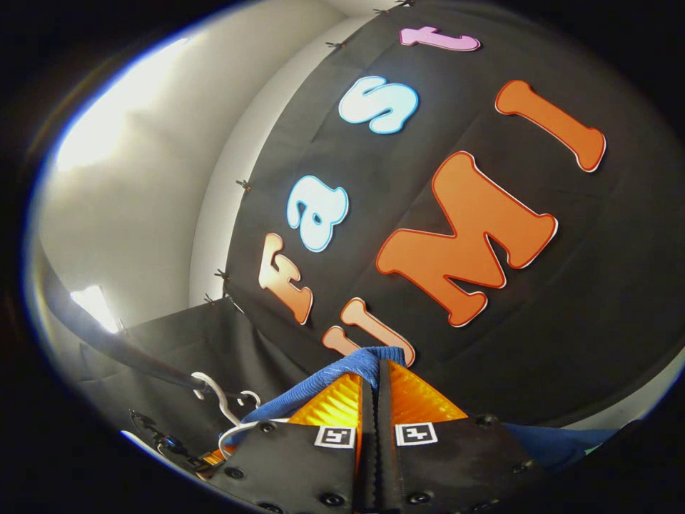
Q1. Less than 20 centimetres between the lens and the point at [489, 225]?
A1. No.

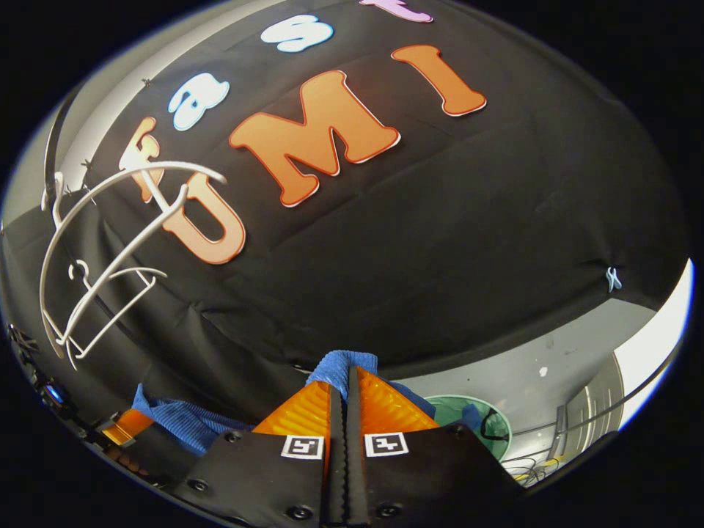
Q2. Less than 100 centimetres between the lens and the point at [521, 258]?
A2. Yes.

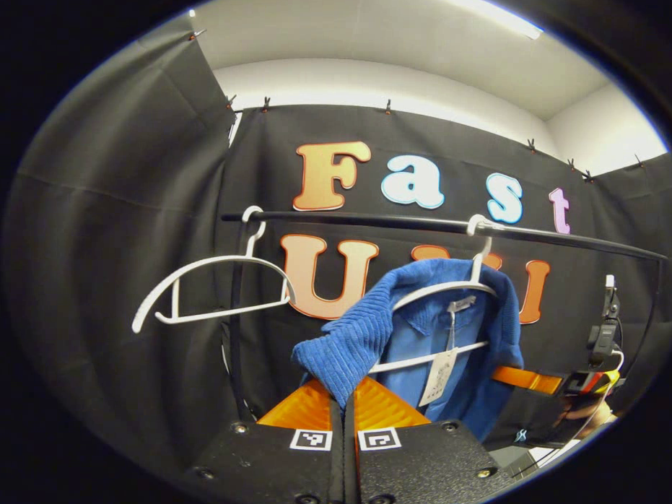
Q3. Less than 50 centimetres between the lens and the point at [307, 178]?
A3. No.

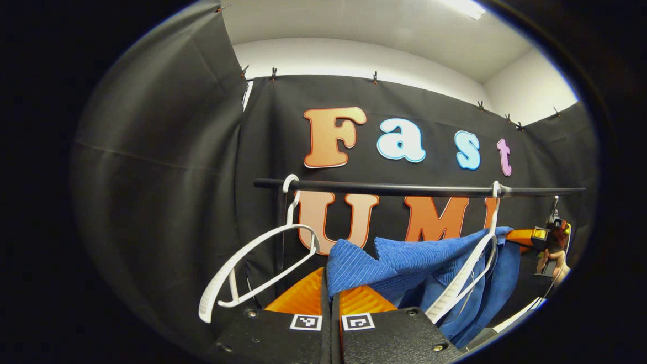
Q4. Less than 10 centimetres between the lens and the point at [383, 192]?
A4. No.

